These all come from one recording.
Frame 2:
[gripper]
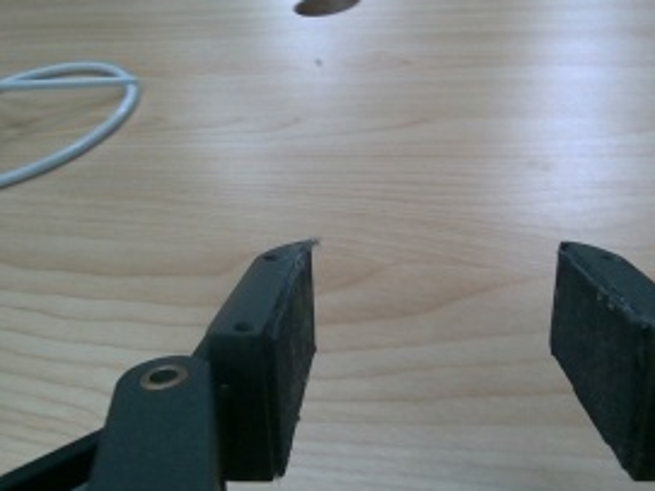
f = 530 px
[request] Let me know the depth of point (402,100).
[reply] About 26.9 cm.
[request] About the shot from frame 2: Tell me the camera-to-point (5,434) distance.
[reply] Roughly 16.9 cm from the viewpoint.
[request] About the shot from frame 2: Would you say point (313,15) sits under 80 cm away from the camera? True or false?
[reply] true
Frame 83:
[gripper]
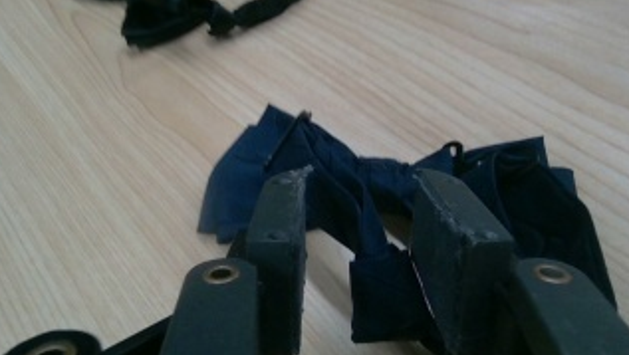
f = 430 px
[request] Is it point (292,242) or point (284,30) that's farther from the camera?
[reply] Point (284,30), by depth.
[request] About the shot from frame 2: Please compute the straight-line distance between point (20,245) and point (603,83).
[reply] roughly 27.8 cm
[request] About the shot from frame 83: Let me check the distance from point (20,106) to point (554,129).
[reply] It's about 23.0 cm.
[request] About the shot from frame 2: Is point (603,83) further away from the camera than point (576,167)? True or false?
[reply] true
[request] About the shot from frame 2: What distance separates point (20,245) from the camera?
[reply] Roughly 24.0 cm from the viewpoint.
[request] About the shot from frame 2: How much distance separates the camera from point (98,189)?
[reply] Depth: 26.2 cm.
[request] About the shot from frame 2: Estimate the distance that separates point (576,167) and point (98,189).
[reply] Looks like 21.6 cm.
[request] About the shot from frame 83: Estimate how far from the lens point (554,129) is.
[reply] 15.3 cm.
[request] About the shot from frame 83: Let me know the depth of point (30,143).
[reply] Depth: 18.7 cm.
